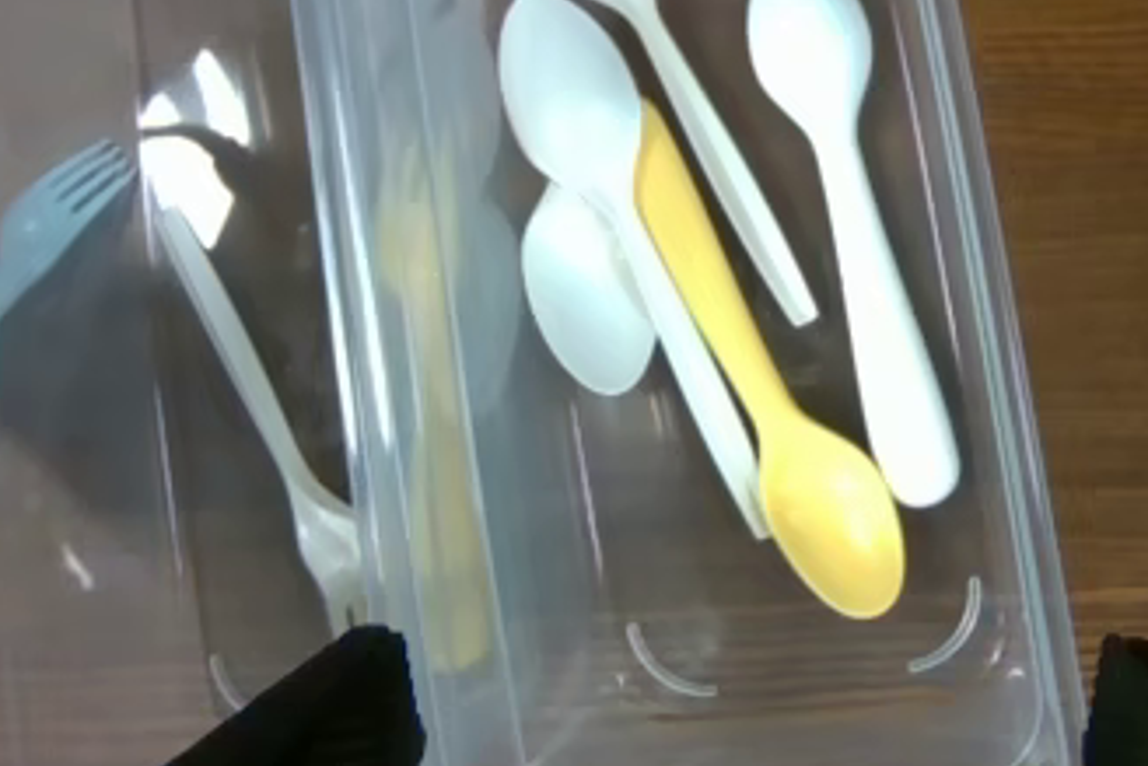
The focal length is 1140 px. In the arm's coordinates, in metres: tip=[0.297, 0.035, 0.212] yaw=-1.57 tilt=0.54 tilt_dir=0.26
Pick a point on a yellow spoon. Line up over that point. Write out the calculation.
Yellow spoon: pixel (824, 498)
Going straight down, the gripper lands at: (872, 478)
Gap right in the picture ~ -0.013 m
Gap up in the picture ~ -0.005 m
Picture right, in the arm's axes = (cos(yaw), sin(yaw)) = (cos(-1.57), sin(-1.57)) = (0.001, -1.000)
Picture up, in the arm's axes = (-sin(yaw), cos(yaw)) = (1.000, 0.001)
Move = gap right * picture right + gap up * picture up = -0.013 * (0.001, -1.000) + (-0.005) * (1.000, 0.001) = (-0.005, 0.013) m
Goal = tip + move = (0.297, 0.035) + (-0.005, 0.013) = (0.292, 0.048) m
Length of the move = sqrt((-0.005)**2 + 0.013**2) = 0.014 m
Already lined up (within 0.02 m)? 0.014 < 0.02, so yes
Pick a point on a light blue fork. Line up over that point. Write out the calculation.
Light blue fork: pixel (78, 190)
Going straight down, the gripper lands at: (872, 478)
Gap right in the picture ~ -0.255 m
Gap up in the picture ~ 0.084 m
Picture right, in the arm's axes = (cos(yaw), sin(yaw)) = (cos(-1.57), sin(-1.57)) = (0.001, -1.000)
Picture up, in the arm's axes = (-sin(yaw), cos(yaw)) = (1.000, 0.001)
Move = gap right * picture right + gap up * picture up = -0.255 * (0.001, -1.000) + 0.084 * (1.000, 0.001) = (0.084, 0.255) m
Goal = tip + move = (0.297, 0.035) + (0.084, 0.255) = (0.381, 0.290) m
Length of the move = sqrt(0.084**2 + 0.255**2) = 0.268 m
Already lined up (within 0.02 m)? 0.268 >= 0.02, so no
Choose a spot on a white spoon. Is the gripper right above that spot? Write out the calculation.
White spoon: pixel (810, 26)
Going straight down, the gripper lands at: (872, 478)
Gap right in the picture ~ -0.017 m
Gap up in the picture ~ 0.122 m
Picture right, in the arm's axes = (cos(yaw), sin(yaw)) = (cos(-1.57), sin(-1.57)) = (0.001, -1.000)
Picture up, in the arm's axes = (-sin(yaw), cos(yaw)) = (1.000, 0.001)
Move = gap right * picture right + gap up * picture up = -0.017 * (0.001, -1.000) + 0.122 * (1.000, 0.001) = (0.122, 0.017) m
Goal = tip + move = (0.297, 0.035) + (0.122, 0.017) = (0.419, 0.052) m
Length of the move = sqrt(0.122**2 + 0.017**2) = 0.123 m
Lined up (within 0.02 m)? 0.123 >= 0.02, so no
